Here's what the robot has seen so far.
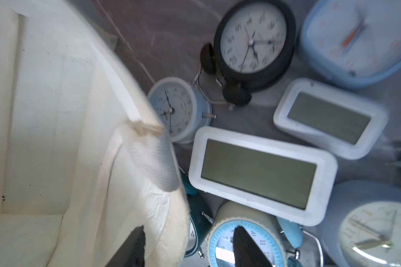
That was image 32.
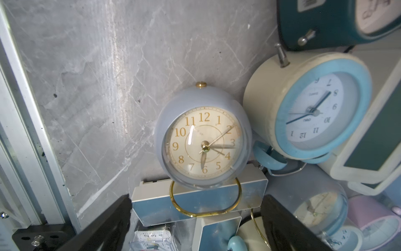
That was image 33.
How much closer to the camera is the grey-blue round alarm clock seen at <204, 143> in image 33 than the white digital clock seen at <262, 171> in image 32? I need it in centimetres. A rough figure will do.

6 centimetres

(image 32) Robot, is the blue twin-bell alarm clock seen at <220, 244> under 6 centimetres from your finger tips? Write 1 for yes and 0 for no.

0

